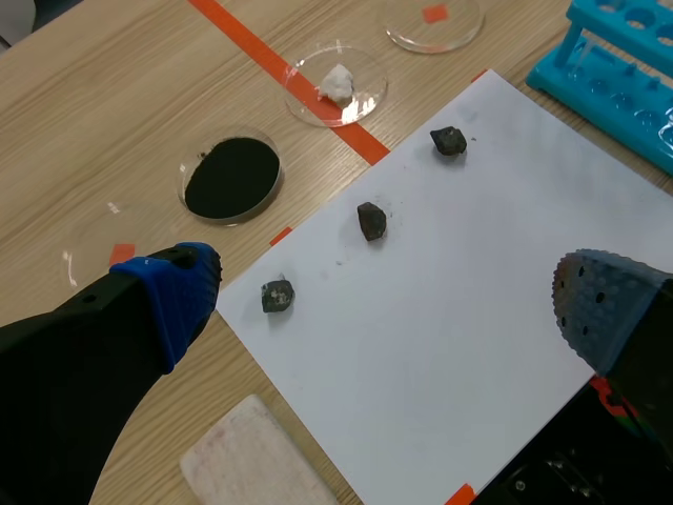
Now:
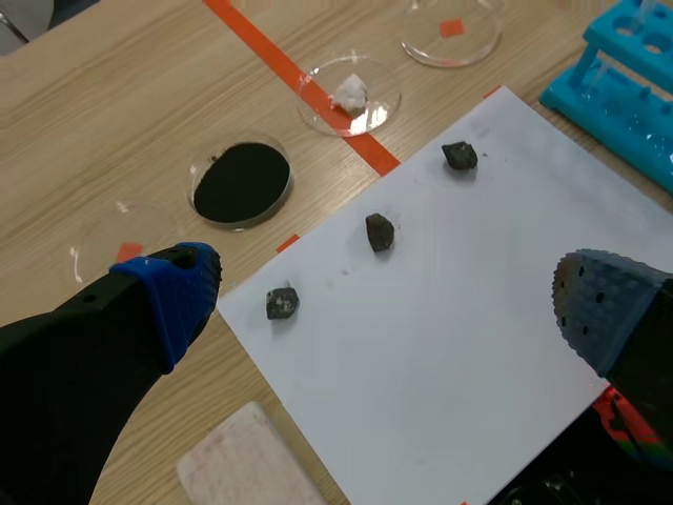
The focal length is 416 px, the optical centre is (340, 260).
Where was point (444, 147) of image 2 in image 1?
[432, 133]
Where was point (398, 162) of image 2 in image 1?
[387, 150]
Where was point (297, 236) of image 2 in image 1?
[289, 228]
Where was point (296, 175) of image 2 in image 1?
[285, 167]
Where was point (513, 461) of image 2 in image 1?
[513, 441]
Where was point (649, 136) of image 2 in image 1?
[636, 112]
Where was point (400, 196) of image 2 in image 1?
[390, 184]
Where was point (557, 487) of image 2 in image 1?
[559, 466]
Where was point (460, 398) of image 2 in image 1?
[458, 381]
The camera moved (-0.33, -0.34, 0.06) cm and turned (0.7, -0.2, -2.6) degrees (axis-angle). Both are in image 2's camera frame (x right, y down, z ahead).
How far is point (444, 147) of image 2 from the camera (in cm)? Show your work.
Same point in image 1: (432, 133)
Lens distortion: small
With the camera's turn undone = (432, 133) rotated by (-0.7, 0.2, 2.6) degrees = (439, 143)
Parallax in x = 439 - 444 = -5 px, too small to triangulate
Depth by eye ≈ 31.7 cm
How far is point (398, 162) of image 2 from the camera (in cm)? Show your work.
Same point in image 1: (387, 150)
Lens distortion: small
With the camera's turn undone = (387, 150) rotated by (-0.7, 0.2, 2.6) degrees = (393, 158)
Parallax in x = 393 - 398 = -5 px, too small to triangulate
Depth by eye ≈ 33.5 cm
